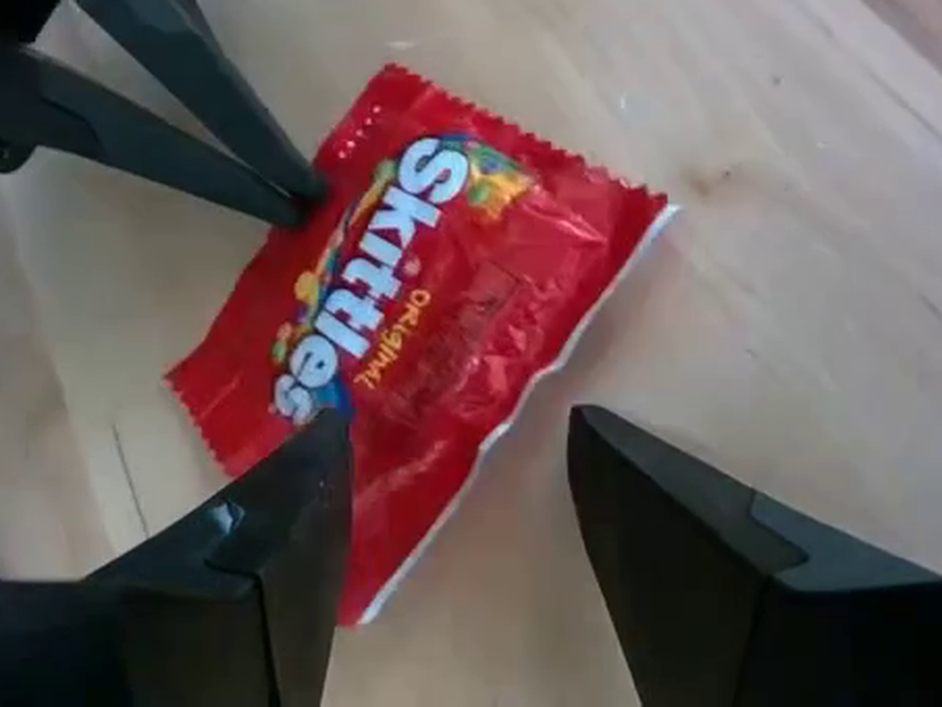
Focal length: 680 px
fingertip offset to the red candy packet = 1.2 centimetres left, then 1.6 centimetres up, then 2.0 centimetres forward
